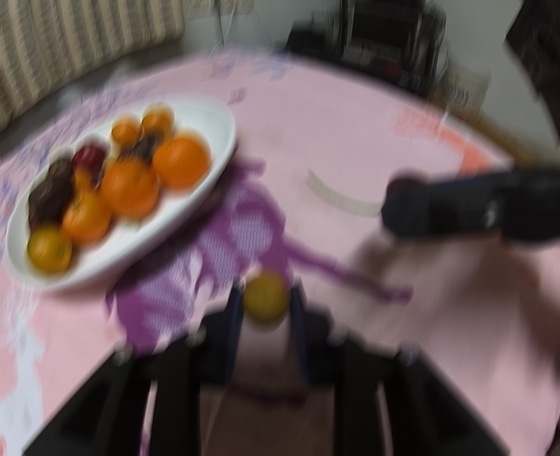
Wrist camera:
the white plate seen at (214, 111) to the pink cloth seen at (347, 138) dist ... 0.14m
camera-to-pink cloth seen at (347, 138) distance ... 0.23m
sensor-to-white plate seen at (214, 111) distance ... 0.21m
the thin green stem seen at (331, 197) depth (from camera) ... 0.18m
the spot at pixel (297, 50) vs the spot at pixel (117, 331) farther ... The spot at pixel (297, 50)
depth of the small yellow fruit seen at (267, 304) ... 0.11m
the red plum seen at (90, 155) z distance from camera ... 0.17m
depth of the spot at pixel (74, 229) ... 0.12m
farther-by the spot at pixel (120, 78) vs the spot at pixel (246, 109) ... 0.43m
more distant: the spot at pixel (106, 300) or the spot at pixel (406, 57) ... The spot at pixel (406, 57)
